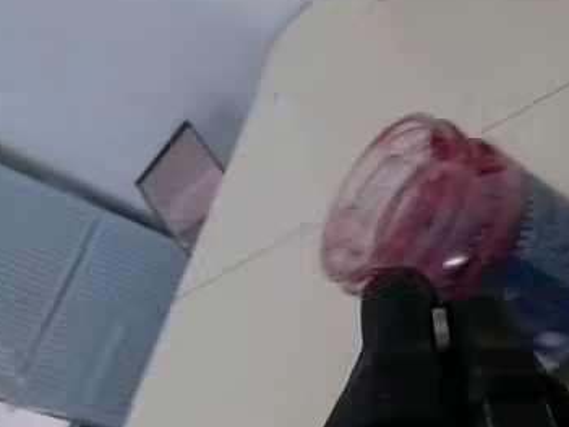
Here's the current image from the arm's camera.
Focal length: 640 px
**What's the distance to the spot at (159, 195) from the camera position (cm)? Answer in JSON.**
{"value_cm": 129.0}

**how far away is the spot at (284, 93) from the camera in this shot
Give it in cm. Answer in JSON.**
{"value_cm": 73.2}

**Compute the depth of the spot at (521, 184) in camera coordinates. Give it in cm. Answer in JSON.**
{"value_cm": 16.7}

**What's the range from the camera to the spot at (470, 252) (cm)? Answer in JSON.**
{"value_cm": 15.8}

